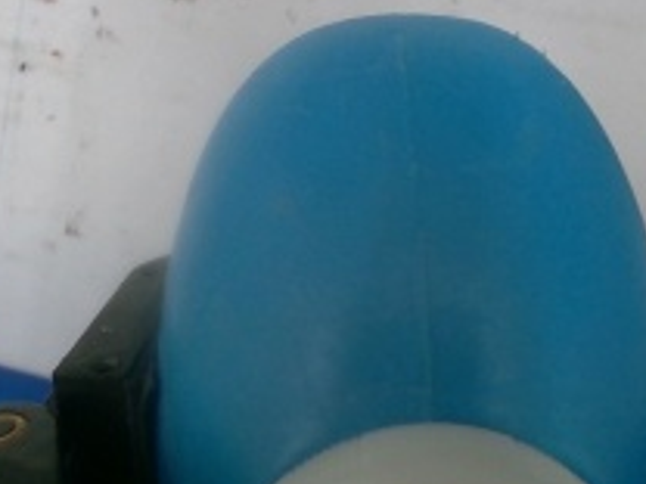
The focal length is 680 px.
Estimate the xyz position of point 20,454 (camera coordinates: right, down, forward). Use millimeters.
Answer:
(-30, 21, 66)

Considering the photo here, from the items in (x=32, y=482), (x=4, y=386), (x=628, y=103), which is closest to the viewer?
(x=32, y=482)

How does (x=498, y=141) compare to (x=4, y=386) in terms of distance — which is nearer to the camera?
(x=498, y=141)

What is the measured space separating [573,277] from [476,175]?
16mm

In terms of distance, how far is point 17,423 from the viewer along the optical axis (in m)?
0.072

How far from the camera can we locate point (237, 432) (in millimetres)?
71

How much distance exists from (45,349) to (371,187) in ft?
0.943

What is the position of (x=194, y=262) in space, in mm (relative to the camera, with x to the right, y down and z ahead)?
(-16, 2, 82)

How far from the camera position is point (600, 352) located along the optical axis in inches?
2.86

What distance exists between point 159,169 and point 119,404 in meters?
0.239

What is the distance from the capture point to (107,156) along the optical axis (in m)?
0.304

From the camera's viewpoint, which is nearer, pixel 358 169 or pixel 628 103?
pixel 358 169

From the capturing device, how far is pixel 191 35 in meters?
0.292

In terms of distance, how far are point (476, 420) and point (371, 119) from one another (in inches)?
1.45

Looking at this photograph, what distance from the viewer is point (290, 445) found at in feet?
0.224

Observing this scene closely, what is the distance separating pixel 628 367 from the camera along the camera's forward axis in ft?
0.242

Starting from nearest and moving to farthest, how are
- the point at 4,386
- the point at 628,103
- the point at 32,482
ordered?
the point at 32,482 < the point at 628,103 < the point at 4,386

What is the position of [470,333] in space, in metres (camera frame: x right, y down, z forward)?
(0.015, 0.010, 0.070)

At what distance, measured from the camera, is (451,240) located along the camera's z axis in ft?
0.243

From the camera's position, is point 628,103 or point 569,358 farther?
point 628,103

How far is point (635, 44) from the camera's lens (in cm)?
27.5

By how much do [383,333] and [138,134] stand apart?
25.3cm

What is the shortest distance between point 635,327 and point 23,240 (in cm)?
29.6
